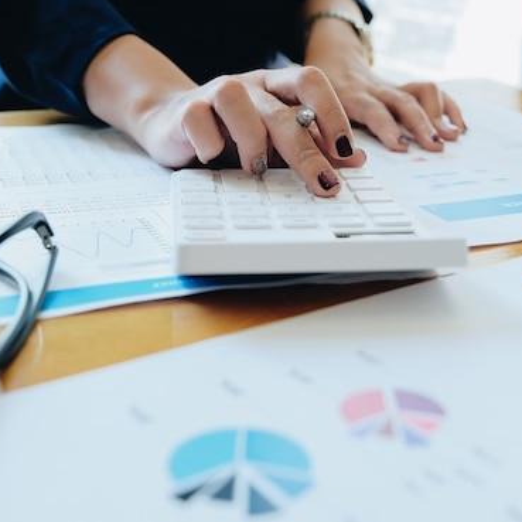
[request] Out of the spot at [37, 10] and the white calculator, which is closer in?
[reply] the white calculator
[request] The spot at [500, 290] and the spot at [186, 382]: which is further from the camera?
[reply] the spot at [500, 290]
[request] Using depth, how far is the spot at [186, 382] from the white calculator at [299, 225] (mm)? A rough figure will do.
[reply] 123 mm
